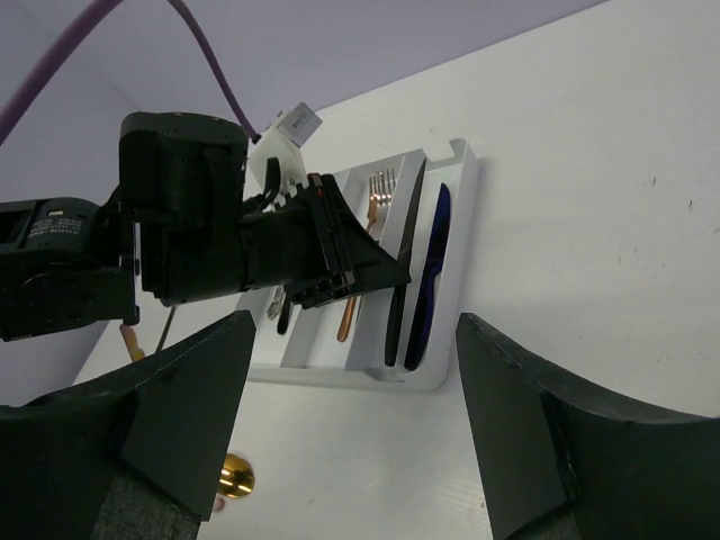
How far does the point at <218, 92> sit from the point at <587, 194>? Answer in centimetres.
About 68.4 centimetres
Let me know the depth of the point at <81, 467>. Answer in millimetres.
About 63 millimetres
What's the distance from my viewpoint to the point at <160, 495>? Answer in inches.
About 3.4 inches
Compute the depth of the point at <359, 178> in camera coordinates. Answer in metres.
About 0.552 metres
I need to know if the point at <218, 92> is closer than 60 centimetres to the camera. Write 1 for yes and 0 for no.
0
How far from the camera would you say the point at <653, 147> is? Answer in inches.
About 14.7 inches
